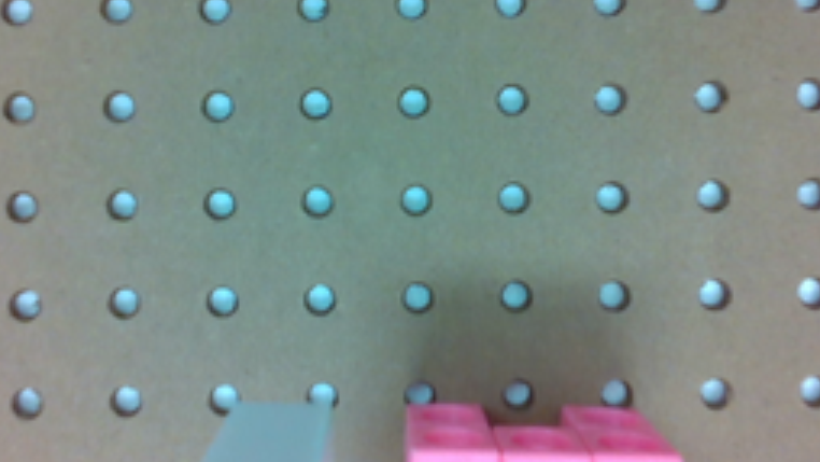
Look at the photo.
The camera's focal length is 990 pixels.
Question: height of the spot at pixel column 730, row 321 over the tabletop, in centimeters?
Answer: 0.0

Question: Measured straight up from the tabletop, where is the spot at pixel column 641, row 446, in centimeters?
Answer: 3.3

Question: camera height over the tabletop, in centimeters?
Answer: 25.5

